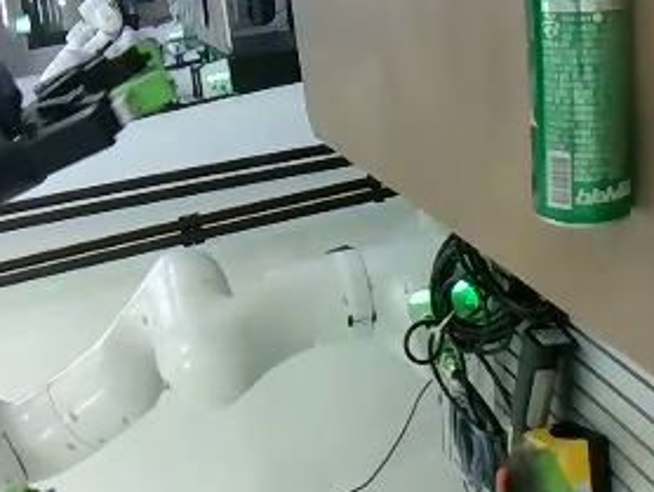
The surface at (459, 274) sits 96.9 centimetres from the camera.
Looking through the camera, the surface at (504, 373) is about 93.1 centimetres away.
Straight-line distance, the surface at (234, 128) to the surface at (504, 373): 121.4 centimetres.
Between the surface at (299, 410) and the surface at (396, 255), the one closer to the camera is the surface at (396, 255).
